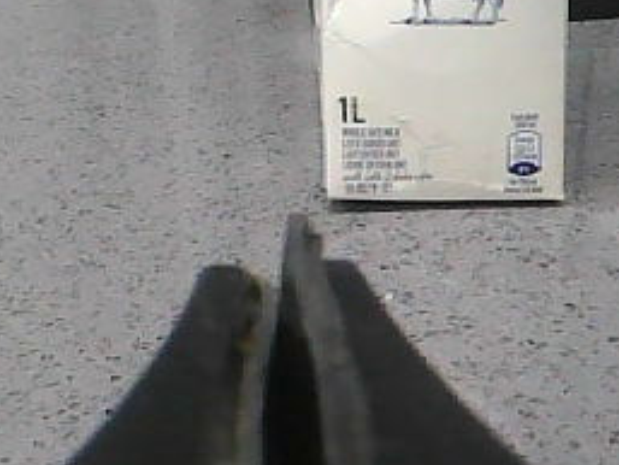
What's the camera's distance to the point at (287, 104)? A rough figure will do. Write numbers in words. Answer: forty-seven centimetres
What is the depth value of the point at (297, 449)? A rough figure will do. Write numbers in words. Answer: ten centimetres
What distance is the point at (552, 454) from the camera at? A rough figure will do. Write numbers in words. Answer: twenty-seven centimetres
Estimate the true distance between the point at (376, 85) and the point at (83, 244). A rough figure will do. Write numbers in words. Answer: ten centimetres
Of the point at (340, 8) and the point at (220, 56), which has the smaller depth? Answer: the point at (340, 8)
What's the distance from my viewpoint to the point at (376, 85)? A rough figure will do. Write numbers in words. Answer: thirty-five centimetres
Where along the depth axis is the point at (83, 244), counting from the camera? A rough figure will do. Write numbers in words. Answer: thirty-seven centimetres
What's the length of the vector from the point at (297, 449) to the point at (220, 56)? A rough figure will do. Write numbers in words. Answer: forty-four centimetres
